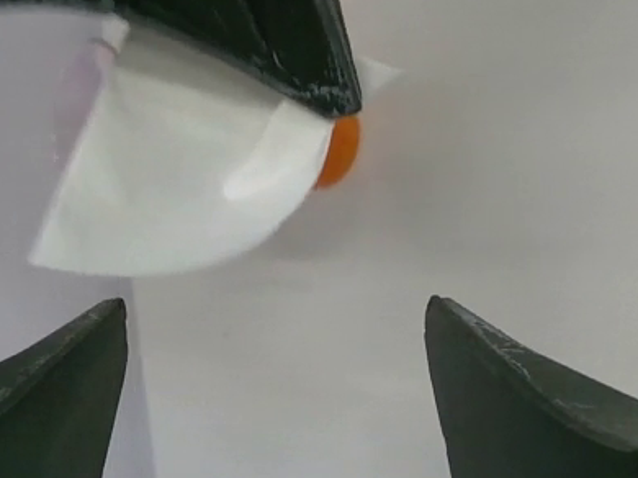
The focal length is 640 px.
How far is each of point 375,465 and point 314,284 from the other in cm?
16.2

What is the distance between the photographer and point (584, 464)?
7.4cm

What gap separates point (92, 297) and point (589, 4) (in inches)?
24.13

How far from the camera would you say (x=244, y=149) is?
0.22m

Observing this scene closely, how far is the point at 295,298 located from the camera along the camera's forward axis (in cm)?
59.2

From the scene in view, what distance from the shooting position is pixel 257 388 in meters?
0.64

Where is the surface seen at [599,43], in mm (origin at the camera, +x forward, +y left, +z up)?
(385, -166, 116)

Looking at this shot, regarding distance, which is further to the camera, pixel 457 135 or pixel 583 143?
pixel 457 135

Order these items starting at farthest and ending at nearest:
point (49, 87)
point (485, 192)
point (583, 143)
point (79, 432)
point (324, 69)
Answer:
point (49, 87), point (485, 192), point (583, 143), point (324, 69), point (79, 432)

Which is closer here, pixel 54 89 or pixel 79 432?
pixel 79 432

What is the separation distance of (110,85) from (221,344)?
19.61 inches

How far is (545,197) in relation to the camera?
0.42 m

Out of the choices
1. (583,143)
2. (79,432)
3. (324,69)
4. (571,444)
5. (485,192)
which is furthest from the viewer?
(485,192)

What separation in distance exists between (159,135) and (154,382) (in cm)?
62.8

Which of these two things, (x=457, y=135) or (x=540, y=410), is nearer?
(x=540, y=410)

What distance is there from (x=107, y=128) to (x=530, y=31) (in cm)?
30.5

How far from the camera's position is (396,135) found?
0.49m

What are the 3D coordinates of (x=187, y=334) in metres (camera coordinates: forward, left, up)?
(0.722, 0.150, -0.109)

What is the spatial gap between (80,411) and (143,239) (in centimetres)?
9.9

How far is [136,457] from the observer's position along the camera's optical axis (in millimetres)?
796

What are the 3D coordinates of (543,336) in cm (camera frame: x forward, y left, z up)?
(43.0, -14.8, -6.4)

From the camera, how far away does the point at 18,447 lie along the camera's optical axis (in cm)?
8.6

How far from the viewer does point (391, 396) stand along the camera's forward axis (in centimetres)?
52.5
